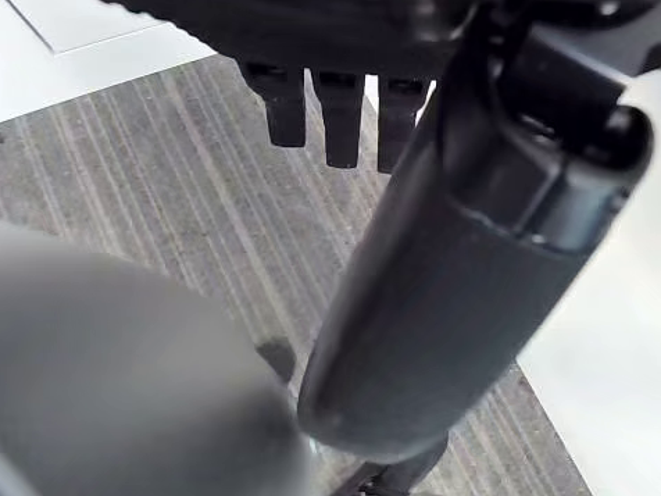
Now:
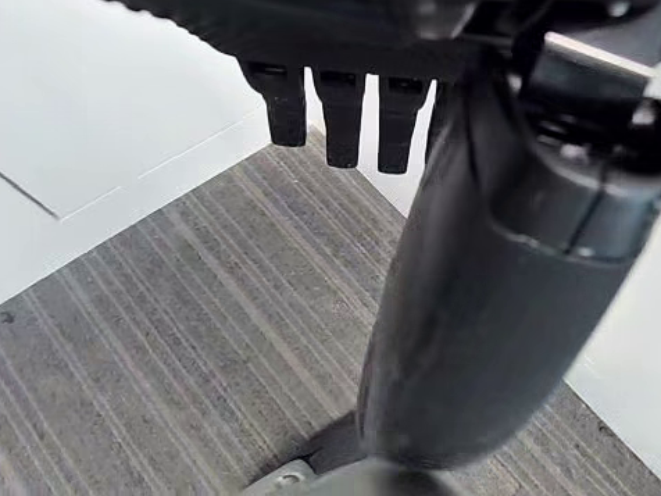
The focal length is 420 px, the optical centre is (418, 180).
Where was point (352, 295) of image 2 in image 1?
[320, 201]
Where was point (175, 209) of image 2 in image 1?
[172, 76]
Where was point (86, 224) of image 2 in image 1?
[81, 67]
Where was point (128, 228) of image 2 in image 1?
[124, 83]
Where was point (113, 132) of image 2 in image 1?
out of view
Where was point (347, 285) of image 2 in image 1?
[319, 191]
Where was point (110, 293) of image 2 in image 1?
[95, 140]
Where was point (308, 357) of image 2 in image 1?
[264, 246]
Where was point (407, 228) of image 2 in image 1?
on the gripper
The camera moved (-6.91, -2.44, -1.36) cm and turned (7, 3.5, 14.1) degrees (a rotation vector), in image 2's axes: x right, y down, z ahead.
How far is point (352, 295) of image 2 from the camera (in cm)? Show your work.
Same point in image 1: (320, 201)
Lens distortion: small
With the camera's turn undone = (320, 201) rotated by (-7, -3.5, -14.1) degrees = (306, 281)
Parallax in x = 306 - 352 = -46 px
Pixels from centre = 306 - 418 = -112 px
Depth = (focal length * move right - pixels from centre * move ahead) / parallax = (420 * (-6.91) - (-112) * (-1.36)) / (-46) = (-2902.2 - 152.32) / (-46) = -3054.52 / (-46) = 66.4 cm
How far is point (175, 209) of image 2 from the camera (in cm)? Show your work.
Same point in image 1: (172, 76)
Lens distortion: small
With the camera's turn undone = (172, 76) rotated by (-7, -3.5, -14.1) degrees = (128, 193)
Parallax in x = 128 - 175 = -47 px
Pixels from centre = 128 - 418 = -290 px
Depth = (focal length * move right - pixels from centre * move ahead) / parallax = (420 * (-6.91) - (-290) * (-1.36)) / (-47) = (-2902.2 - 394.4) / (-47) = -3296.6 / (-47) = 70.1 cm
